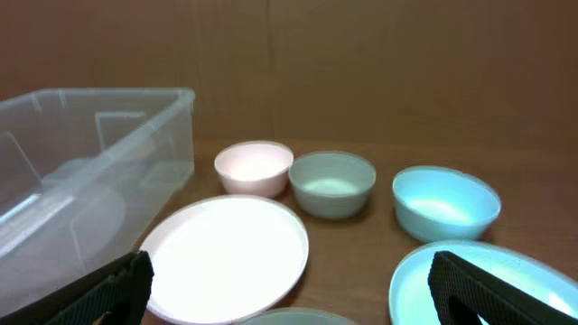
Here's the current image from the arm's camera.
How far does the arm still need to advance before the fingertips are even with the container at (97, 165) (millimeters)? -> 173 mm more.
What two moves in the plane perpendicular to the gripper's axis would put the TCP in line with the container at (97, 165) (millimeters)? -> It's 179 mm left and 46 mm down.
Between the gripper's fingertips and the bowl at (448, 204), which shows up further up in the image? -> The bowl at (448, 204) is further up in the image.
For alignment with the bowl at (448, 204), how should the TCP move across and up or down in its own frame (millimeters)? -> To line the gripper up with the bowl at (448, 204) in its own frame, it should move 219 mm right and 147 mm down.
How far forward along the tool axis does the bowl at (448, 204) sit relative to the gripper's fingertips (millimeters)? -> The bowl at (448, 204) is 267 mm ahead.
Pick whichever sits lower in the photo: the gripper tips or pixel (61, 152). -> The gripper tips are lower in the photo.
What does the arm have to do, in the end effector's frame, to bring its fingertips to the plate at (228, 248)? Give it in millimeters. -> It's 70 mm left, 167 mm down and 200 mm forward.
